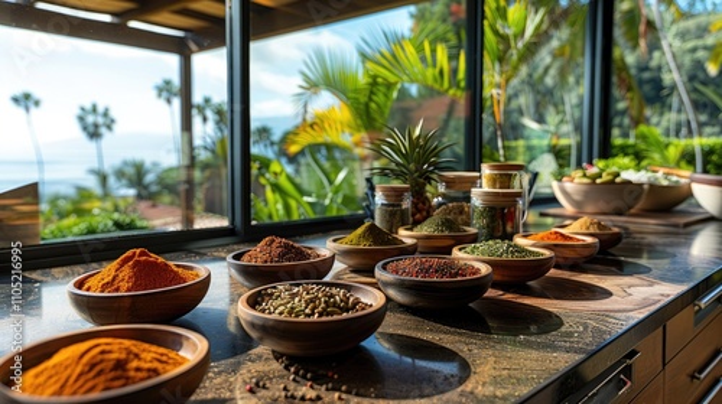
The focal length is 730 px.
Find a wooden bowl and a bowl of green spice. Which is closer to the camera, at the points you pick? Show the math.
Wooden bowl: at (314, 328), depth: about 70.2 cm
Bowl of green spice: at (509, 260), depth: about 97.1 cm
Depths: 70.2 < 97.1
Closer to the camera: wooden bowl
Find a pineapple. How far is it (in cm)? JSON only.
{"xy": [412, 163], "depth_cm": 131.4}
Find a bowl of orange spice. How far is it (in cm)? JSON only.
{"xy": [139, 290], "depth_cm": 78.2}
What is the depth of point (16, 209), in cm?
113.9
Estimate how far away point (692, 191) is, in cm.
182.7
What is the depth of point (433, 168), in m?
1.33
